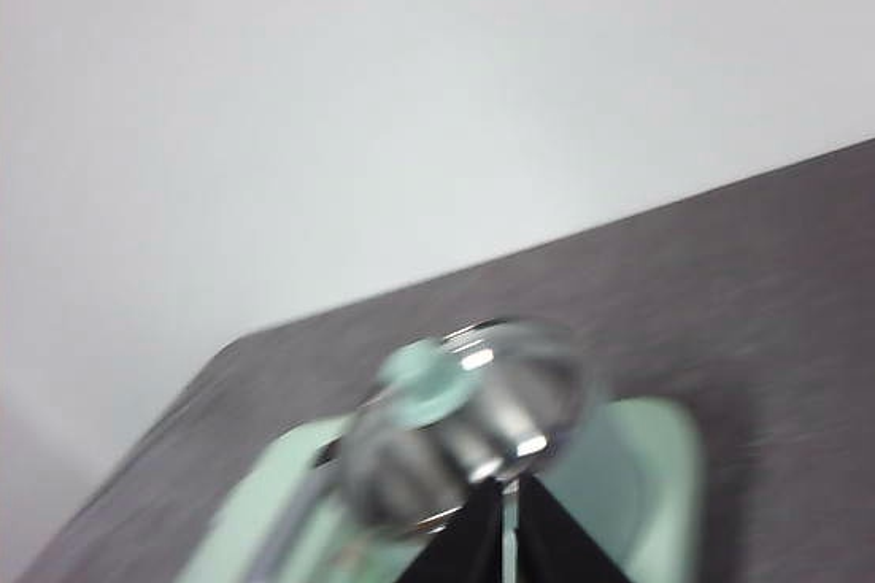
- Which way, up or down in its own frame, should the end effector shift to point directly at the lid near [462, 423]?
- Shift down.
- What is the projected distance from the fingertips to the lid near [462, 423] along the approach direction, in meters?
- About 0.233 m along the axis.
